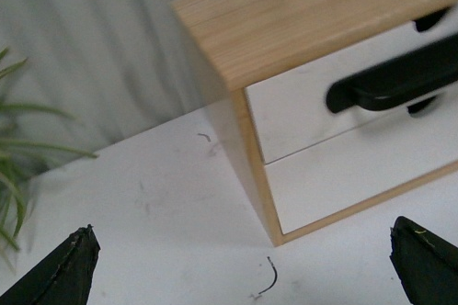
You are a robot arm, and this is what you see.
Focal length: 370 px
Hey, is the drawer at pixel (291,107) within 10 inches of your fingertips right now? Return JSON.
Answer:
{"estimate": true}
